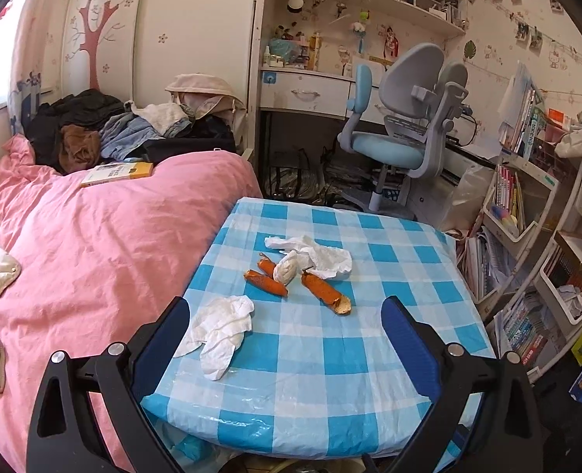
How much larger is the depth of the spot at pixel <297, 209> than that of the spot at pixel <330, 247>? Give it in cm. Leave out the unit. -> 10.3
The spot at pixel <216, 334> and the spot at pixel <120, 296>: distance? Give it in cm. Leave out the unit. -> 13.6
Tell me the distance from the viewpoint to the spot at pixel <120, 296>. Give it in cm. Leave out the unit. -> 24.2
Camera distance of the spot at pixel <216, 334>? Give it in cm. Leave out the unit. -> 26.1
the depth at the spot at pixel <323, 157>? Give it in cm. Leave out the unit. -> 153.5
